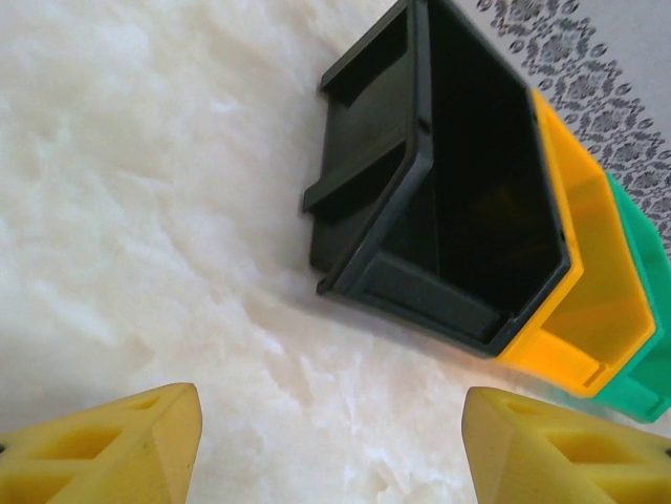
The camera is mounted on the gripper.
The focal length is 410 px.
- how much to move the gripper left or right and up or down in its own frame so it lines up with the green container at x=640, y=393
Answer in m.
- right 0.244 metres, down 0.167 metres
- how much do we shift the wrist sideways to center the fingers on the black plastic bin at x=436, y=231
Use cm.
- right 7.2 centimetres
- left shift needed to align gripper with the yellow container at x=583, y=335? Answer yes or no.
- no
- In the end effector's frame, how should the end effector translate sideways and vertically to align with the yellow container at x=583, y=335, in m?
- right 0.184 metres, down 0.111 metres
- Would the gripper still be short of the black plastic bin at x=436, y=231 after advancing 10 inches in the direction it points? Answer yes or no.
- no
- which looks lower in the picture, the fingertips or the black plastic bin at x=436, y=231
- the fingertips
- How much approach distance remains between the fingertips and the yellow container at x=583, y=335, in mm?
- around 175 millimetres
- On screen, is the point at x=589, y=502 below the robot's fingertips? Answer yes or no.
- yes
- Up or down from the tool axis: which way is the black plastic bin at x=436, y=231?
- down
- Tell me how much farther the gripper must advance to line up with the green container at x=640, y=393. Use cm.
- around 17.4 centimetres
